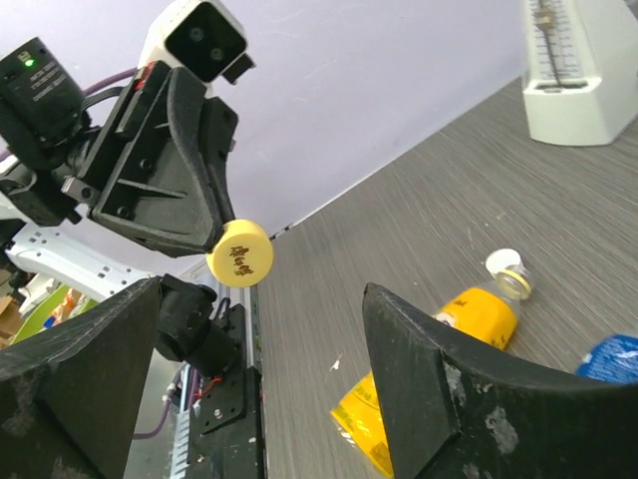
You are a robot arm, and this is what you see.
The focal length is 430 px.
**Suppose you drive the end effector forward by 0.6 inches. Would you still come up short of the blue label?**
Yes.

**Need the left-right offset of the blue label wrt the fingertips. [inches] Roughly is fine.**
Just about 9 inches to the right.

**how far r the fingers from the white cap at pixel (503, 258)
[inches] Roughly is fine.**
Approximately 14 inches.

